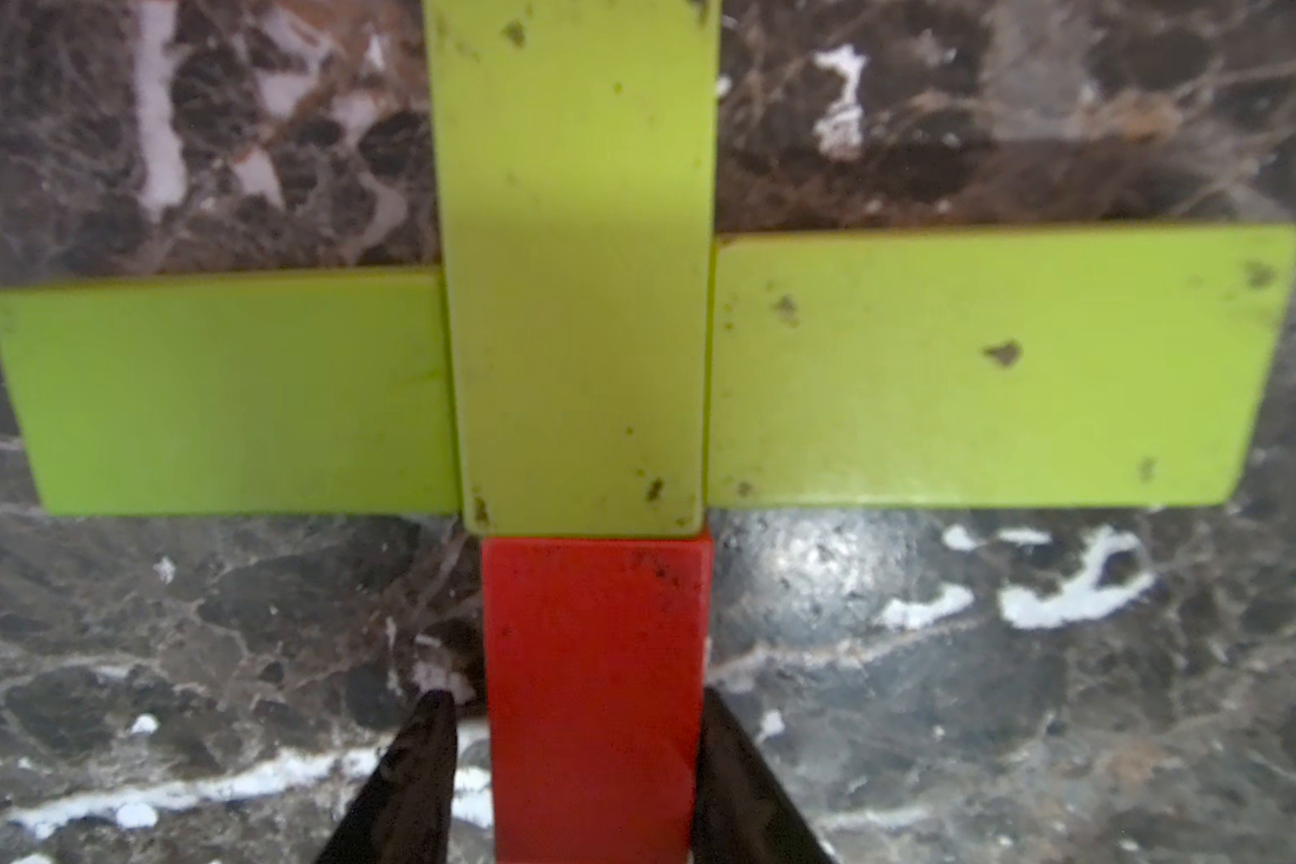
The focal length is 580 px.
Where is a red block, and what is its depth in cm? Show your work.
Position in the image: (595, 623)
Edge pixels: (491, 730), (699, 724)
Span in the image = √((699 - 491)² + (730 - 724)²) = 208 px
Physical span ≈ 2.8 cm
Distance = focal length × physical span / span in the image = 580 × 2.8 / 208 = 7.8 cm
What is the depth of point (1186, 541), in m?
0.084
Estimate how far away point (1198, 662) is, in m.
0.089
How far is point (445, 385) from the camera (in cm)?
7.0
